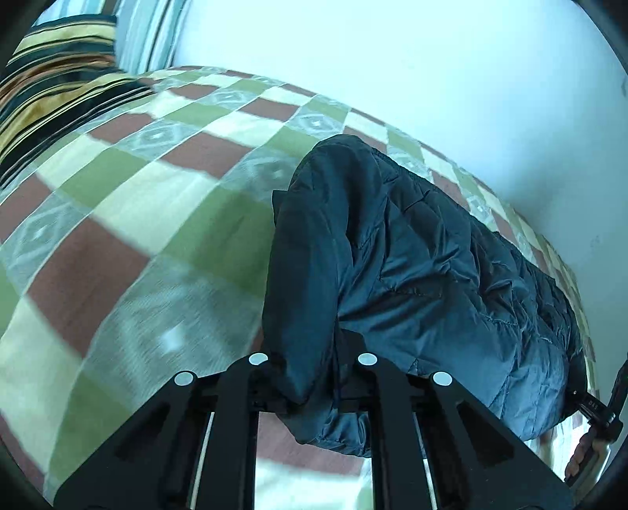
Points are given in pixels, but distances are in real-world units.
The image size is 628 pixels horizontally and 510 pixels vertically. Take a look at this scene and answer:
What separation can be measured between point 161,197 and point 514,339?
353 millimetres

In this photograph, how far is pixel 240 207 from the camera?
0.727 feet

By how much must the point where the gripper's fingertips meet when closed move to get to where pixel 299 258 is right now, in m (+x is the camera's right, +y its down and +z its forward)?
(-0.007, -0.033, -0.014)

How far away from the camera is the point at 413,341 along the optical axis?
0.14 m

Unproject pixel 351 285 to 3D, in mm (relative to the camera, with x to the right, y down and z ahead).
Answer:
(23, 19, 148)

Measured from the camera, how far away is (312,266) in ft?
0.38

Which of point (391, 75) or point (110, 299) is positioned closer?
point (110, 299)

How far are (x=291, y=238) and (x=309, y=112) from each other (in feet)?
1.39

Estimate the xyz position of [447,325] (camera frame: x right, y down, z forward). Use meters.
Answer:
(0.095, 0.051, 0.148)

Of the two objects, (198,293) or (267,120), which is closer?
(198,293)

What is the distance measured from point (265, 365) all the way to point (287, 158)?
28.2 cm

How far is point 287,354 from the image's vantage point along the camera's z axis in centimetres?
8.5

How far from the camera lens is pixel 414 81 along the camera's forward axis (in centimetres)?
49.2

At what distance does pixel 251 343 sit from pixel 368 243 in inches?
4.07

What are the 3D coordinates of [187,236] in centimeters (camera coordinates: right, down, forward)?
(-10.6, -1.5, 18.2)

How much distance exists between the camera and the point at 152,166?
22.0cm

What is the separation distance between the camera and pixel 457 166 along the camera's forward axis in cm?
56.8

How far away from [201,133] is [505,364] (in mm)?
439

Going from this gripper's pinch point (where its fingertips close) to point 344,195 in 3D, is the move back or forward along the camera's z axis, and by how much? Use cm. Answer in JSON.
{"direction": "forward", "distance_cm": 3.3}

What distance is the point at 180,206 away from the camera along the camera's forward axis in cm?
19.9

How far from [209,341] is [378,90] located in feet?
2.27

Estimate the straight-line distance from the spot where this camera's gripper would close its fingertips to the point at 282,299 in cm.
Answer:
3.3

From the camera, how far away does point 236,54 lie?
533 mm

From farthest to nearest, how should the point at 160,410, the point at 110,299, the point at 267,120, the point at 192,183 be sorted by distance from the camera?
the point at 267,120, the point at 192,183, the point at 110,299, the point at 160,410

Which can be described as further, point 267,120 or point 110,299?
point 267,120

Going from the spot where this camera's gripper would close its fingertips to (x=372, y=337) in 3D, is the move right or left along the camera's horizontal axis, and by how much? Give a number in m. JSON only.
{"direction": "right", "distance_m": 0.035}

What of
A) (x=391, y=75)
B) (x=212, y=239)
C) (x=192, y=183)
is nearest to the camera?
(x=212, y=239)
